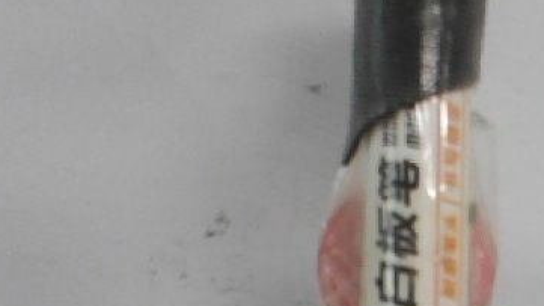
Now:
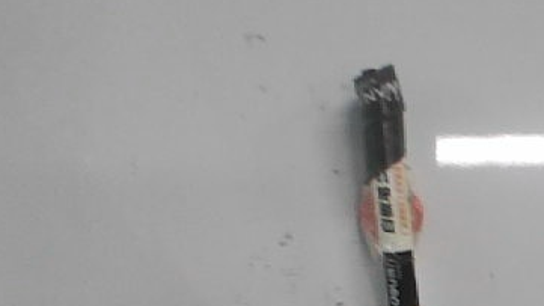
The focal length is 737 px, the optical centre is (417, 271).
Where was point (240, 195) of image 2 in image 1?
[116, 140]
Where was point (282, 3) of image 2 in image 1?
out of view
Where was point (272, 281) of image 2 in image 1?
[197, 301]
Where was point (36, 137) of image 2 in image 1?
out of view
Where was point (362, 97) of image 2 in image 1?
out of view
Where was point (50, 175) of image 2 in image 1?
out of view
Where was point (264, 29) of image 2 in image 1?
out of view
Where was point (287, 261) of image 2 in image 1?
[222, 266]
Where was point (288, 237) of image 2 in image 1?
[222, 222]
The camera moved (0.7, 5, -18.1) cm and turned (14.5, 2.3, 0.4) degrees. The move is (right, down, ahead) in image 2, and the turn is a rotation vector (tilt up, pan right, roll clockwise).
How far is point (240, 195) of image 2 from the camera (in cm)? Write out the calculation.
Same point in image 1: (116, 140)
Lens distortion: small
Corrected for the turn = (116, 140) rotated by (-14.5, -2.3, -0.4) degrees = (84, 330)
Disparity in x = 84 - 240 = -156 px
Pixels from centre = 84 - 417 = -333 px
Depth = (focal length * move right - pixels from centre * move ahead) / disparity = (737 * 0.7 - (-333) * (-18.1)) / (-156) = (515.9 - 6027.3) / (-156) = -5511.4 / (-156) = 35.3 cm
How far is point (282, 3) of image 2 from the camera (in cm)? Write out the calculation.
Same point in image 1: out of view, so can't triangulate
Estimated depth ~ 34.0 cm
